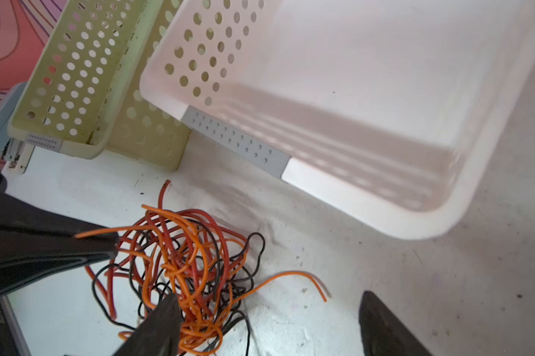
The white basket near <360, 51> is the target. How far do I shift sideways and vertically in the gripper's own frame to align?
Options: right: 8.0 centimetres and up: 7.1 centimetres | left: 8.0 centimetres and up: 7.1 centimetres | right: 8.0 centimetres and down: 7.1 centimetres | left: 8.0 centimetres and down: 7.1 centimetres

right: 8.0 centimetres and up: 7.1 centimetres

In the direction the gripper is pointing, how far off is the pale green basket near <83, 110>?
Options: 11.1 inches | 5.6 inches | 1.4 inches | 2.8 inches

11.1 inches

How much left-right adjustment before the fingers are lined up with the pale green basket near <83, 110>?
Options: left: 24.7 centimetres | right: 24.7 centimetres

left: 24.7 centimetres

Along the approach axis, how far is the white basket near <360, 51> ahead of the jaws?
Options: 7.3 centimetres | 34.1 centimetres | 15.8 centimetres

15.8 centimetres

